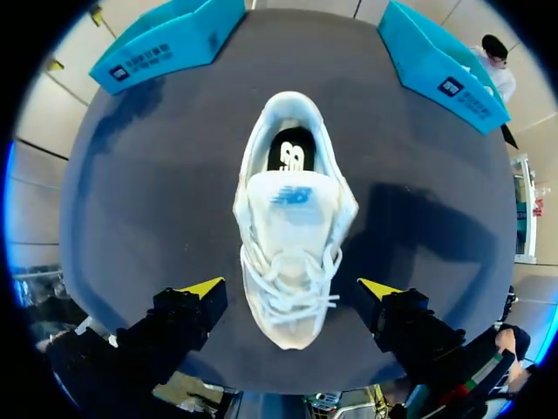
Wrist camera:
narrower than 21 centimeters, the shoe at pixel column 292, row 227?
Yes
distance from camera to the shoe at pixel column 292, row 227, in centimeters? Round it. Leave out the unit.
14
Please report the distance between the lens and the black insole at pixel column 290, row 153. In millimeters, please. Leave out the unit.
204
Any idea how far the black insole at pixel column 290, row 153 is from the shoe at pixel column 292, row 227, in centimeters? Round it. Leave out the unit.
10
